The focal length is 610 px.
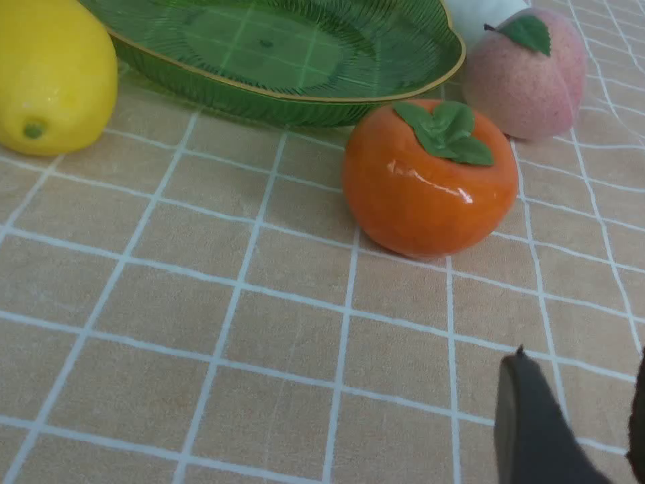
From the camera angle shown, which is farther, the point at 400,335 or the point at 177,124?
the point at 177,124

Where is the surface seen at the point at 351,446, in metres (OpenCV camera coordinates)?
(0.010, 0.075, 0.222)

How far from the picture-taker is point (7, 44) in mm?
253

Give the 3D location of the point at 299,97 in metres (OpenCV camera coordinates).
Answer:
(-0.011, -0.073, 0.311)

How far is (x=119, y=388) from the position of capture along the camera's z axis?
21.8 cm

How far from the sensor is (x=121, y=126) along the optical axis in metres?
0.321

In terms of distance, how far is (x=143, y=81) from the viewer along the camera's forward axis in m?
0.351

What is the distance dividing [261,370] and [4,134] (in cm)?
14.6

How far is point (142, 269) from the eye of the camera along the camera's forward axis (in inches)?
10.17

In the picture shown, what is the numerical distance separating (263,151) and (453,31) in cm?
16.5

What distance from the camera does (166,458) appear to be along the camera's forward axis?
0.670 feet

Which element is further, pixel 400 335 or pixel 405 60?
pixel 405 60

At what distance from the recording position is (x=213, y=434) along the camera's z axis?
0.701 feet

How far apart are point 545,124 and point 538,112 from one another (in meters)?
0.013

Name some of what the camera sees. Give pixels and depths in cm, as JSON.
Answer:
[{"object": "persimmon", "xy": [428, 178], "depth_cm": 25.8}]

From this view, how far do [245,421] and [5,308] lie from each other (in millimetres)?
99

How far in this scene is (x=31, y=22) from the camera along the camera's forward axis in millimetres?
258

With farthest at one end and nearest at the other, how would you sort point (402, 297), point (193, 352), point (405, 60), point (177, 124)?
point (405, 60)
point (177, 124)
point (402, 297)
point (193, 352)
